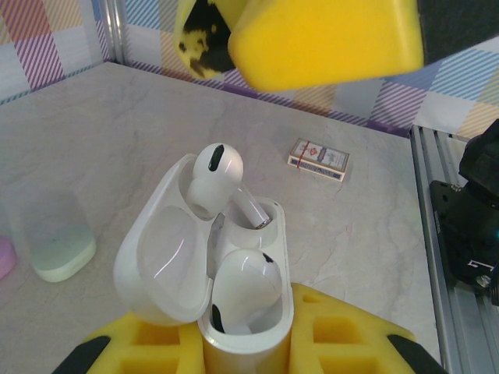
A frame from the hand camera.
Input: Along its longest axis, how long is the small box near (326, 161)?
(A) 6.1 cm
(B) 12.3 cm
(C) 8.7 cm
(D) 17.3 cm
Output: C
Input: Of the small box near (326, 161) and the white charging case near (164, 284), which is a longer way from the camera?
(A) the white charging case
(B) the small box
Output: B
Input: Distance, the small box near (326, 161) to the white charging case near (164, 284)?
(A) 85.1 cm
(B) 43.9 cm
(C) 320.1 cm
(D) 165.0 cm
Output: B
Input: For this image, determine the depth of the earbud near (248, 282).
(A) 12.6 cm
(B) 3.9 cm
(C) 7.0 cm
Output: C
